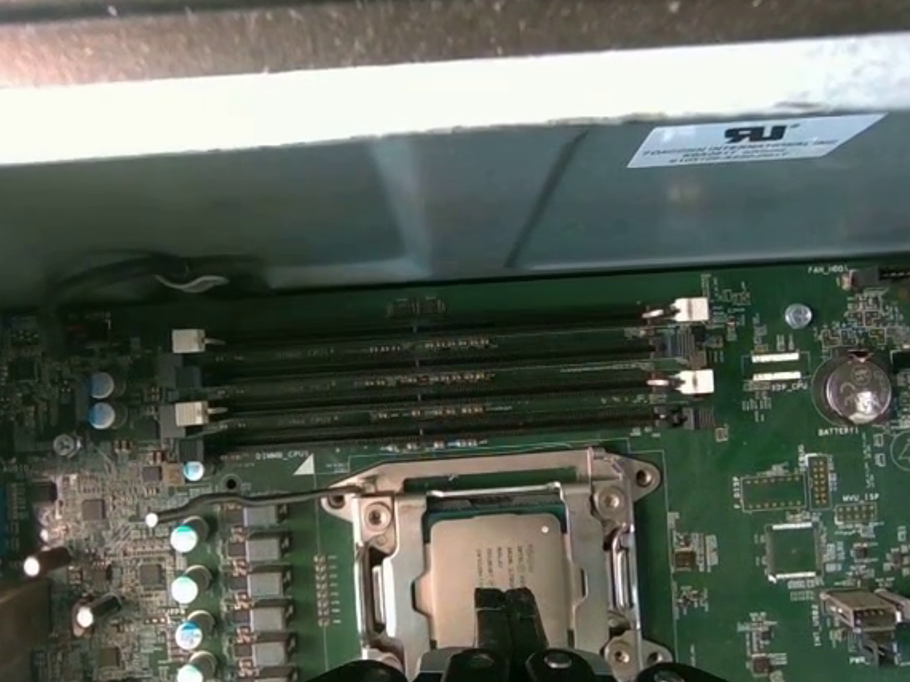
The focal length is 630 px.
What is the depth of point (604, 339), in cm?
19.2
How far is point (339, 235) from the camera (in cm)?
14.6
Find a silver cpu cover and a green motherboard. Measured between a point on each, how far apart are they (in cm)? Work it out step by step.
Silver cpu cover: pixel (377, 561), depth ≈ 18.8 cm
Green motherboard: pixel (778, 508), depth ≈ 19.4 cm
Difference across the image ≈ 12.4 cm
Depth difference = 19.4 - 18.8 = 0.6 cm
Straight-line distance = √(difference across the image² + depth difference²) = √(12.4² + 0.6²) = 12.4 cm
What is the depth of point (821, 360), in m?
0.20
